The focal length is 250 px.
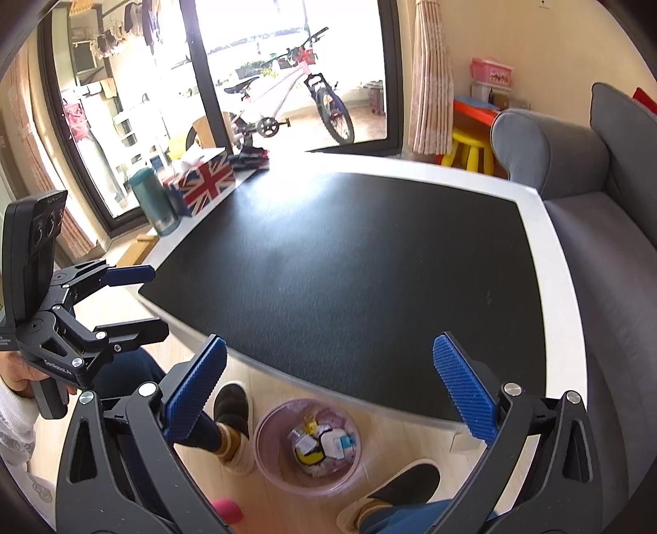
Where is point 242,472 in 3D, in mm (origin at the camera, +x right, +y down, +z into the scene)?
(-227, 543, 471)

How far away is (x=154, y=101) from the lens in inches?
75.53

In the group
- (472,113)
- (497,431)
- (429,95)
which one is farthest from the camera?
(429,95)

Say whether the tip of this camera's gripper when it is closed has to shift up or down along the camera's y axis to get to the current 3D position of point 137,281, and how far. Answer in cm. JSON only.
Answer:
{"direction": "up", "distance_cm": 2.1}

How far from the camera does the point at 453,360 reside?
0.089 meters

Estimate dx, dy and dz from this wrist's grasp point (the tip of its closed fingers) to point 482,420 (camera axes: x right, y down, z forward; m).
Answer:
(0.051, 0.015, -0.068)

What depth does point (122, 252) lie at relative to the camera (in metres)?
1.318

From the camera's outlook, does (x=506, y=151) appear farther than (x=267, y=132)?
No

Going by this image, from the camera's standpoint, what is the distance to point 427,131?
118.3 centimetres

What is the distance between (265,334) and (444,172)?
1.650ft

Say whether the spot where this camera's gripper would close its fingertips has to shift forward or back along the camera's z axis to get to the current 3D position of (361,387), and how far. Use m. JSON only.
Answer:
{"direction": "forward", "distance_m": 0.106}

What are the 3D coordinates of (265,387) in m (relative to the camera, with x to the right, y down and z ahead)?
(-0.184, 0.359, 0.670)

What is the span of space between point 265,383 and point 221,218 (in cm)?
49.0

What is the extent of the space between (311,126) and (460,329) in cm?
183.6

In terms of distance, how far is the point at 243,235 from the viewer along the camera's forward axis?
0.431 m

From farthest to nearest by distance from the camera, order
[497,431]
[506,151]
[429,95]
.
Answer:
[429,95], [506,151], [497,431]

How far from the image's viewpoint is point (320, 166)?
1.923 ft

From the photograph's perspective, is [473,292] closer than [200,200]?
Yes

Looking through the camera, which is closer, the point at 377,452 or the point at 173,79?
the point at 377,452

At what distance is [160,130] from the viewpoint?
2220 mm

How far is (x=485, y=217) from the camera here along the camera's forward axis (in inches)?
15.30

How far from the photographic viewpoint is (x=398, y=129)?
4.655 feet

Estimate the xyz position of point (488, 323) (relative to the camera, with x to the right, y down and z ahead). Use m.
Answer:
(0.195, 0.069, 0.258)

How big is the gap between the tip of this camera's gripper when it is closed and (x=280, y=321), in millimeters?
186

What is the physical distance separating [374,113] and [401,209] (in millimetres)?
2489

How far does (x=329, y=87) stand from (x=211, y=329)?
1747mm

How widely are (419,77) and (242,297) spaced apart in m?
1.379
